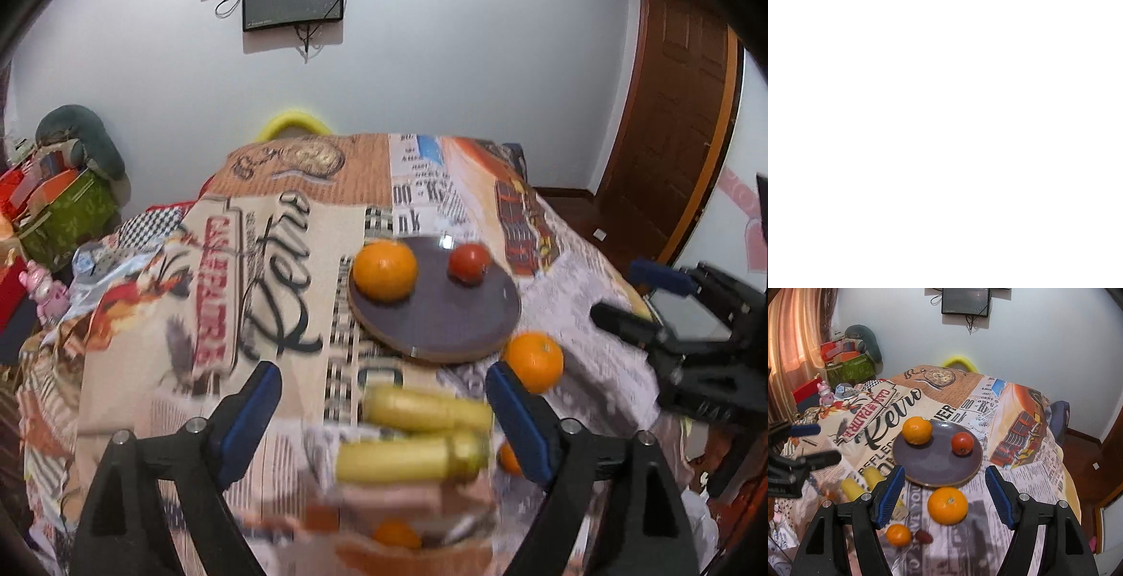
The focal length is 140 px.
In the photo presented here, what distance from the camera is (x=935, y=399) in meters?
0.485

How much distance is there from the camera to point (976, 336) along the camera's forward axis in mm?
1045

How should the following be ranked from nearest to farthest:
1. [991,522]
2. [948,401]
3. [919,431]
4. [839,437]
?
[991,522]
[919,431]
[839,437]
[948,401]

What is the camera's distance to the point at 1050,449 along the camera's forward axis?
0.342 metres

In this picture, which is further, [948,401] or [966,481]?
[948,401]

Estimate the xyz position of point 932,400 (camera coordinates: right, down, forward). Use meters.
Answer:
(-0.044, -0.109, 0.484)

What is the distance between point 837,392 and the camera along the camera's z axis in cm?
58.6

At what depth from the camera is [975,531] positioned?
0.194m

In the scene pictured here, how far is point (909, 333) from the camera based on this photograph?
1.153 metres

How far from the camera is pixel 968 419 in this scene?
41.3cm

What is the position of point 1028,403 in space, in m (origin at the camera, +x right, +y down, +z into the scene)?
(0.306, -0.107, 0.464)

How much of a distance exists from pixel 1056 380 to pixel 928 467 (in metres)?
1.437

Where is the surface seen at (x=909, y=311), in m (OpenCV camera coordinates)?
(-0.345, -1.152, 1.005)

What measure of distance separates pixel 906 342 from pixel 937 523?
4.961 ft

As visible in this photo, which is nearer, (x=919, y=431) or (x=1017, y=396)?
(x=919, y=431)

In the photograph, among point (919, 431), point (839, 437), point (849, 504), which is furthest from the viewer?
point (839, 437)

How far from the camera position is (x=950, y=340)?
112.6 centimetres

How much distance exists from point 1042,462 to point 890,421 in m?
0.417

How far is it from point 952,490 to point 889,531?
0.118m

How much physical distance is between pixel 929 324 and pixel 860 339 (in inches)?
29.63

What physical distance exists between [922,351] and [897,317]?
478 mm

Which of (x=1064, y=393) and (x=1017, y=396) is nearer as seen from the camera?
(x=1017, y=396)

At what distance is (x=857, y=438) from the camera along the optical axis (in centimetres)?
32.2
